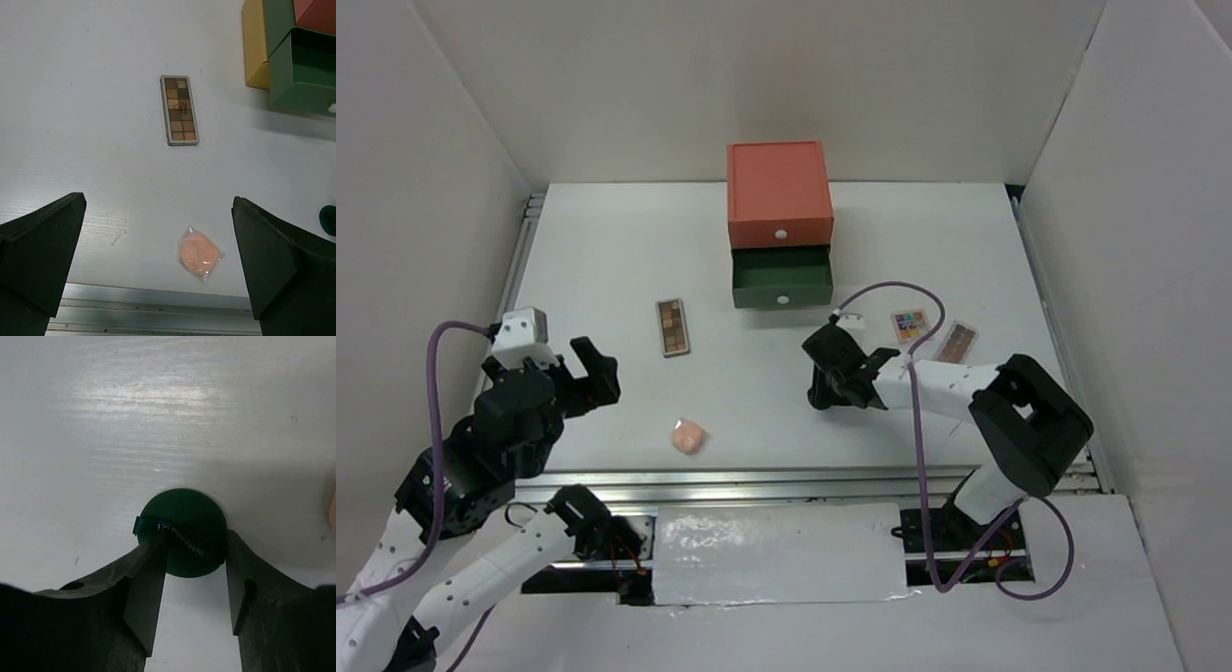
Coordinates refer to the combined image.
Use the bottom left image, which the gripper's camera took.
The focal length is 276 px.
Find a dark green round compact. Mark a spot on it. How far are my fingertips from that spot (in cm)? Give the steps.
Where the fingertips would meet: at (195, 537), depth ≈ 14.9 cm
Dark green round compact: at (182, 528), depth ≈ 14.3 cm
Ahead = object depth - fingertip depth = 14.3 - 14.9 = -0.6 cm
Right of the fingertips ≈ -0.6 cm
Down from the fingertips ≈ -0.5 cm
Total distance = √(ahead² + right² + down²) = √((-0.6)² + (-0.6)² + (-0.5)²) = 1.0 cm
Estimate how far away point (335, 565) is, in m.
0.147
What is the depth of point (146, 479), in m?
0.149
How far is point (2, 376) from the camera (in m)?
0.144
